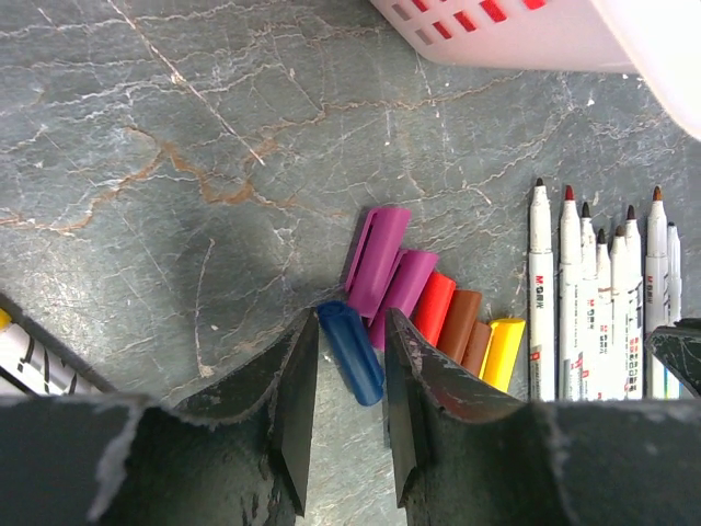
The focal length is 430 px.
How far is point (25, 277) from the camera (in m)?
0.120
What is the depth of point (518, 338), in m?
0.183
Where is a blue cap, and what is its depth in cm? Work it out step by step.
Location: (356, 362)
Opposite edges: (331, 300), (374, 403)
Size in pixels = √((374 - 331)² + (403 - 300)²) = 112 px
Real size ≈ 4.2 cm
Depth = focal length · real size / size in pixels = 430 · 4.2 / 112 = 16.1 cm
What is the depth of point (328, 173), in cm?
15.2
